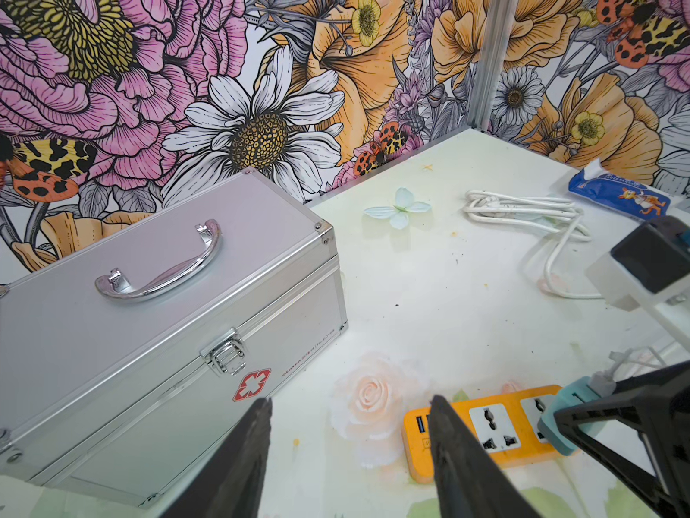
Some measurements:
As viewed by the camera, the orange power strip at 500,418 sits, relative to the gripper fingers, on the right.
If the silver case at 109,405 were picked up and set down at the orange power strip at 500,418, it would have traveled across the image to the right.
